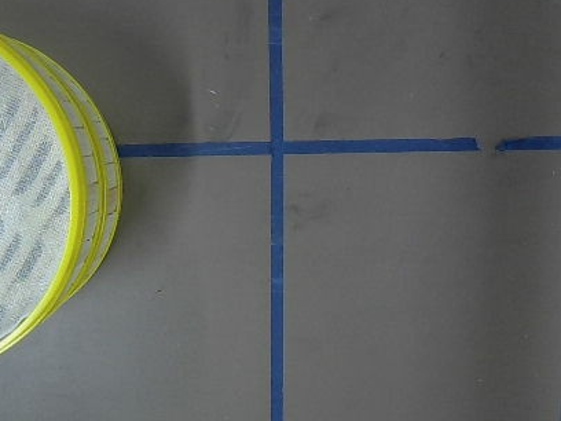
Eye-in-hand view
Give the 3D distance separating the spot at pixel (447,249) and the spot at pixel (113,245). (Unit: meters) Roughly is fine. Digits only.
0.26
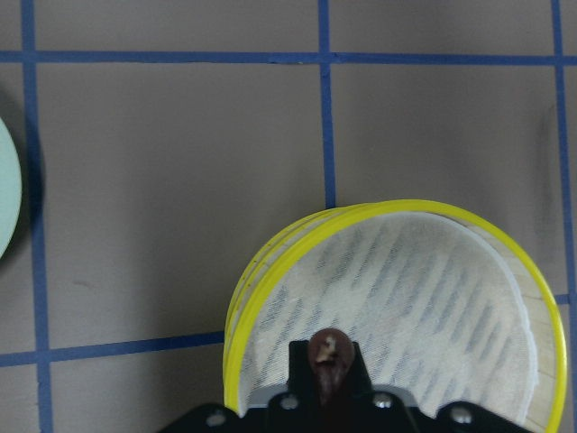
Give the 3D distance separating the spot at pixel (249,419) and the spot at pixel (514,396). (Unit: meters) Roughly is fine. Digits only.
0.26
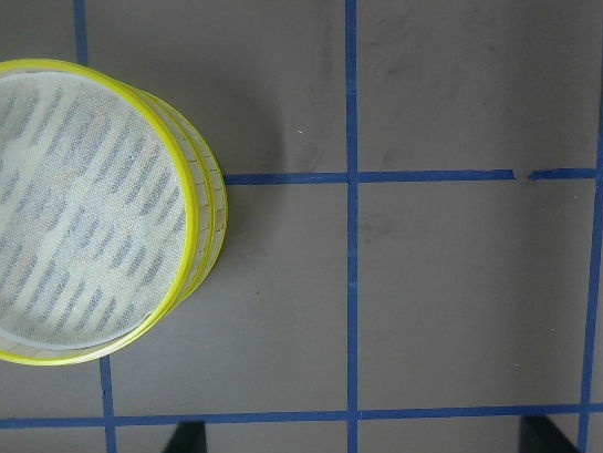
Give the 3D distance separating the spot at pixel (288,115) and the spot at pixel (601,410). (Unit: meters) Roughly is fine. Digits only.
0.43
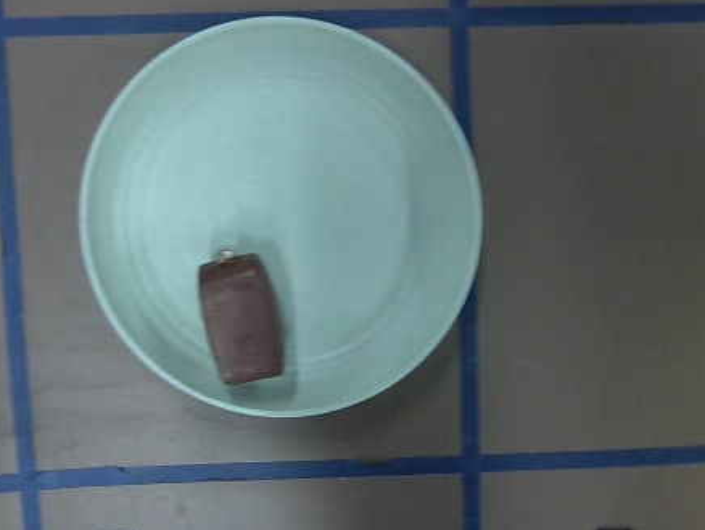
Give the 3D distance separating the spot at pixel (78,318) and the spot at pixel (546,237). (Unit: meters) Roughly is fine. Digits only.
0.26
